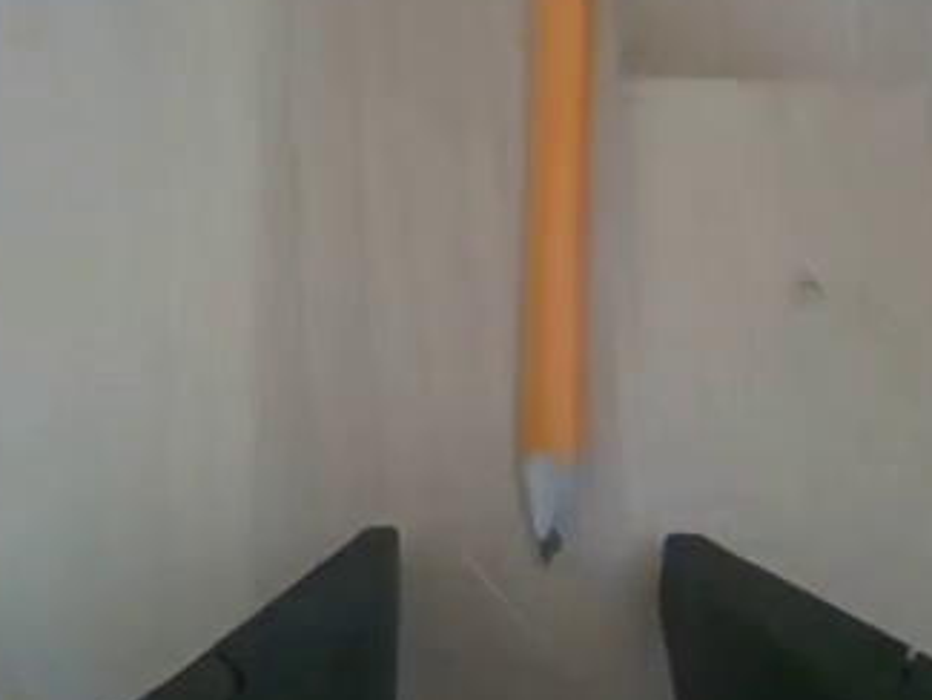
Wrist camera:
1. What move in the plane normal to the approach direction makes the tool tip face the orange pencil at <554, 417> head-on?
right by 0.1 centimeters; up by 1.9 centimeters
